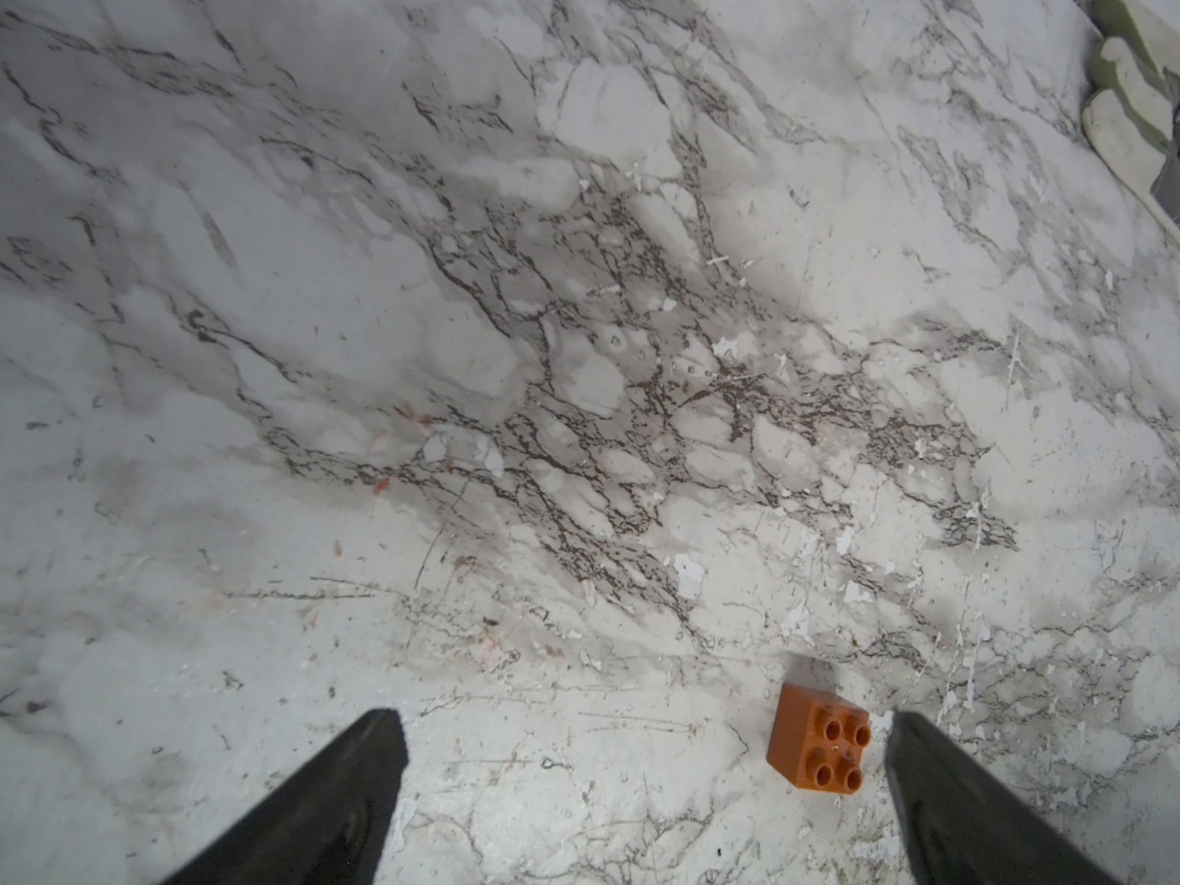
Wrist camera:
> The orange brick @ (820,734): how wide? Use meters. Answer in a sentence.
The breadth of the orange brick @ (820,734) is about 0.036 m.
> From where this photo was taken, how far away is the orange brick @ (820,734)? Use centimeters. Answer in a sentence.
The orange brick @ (820,734) lies at roughly 19.3 cm from the camera.
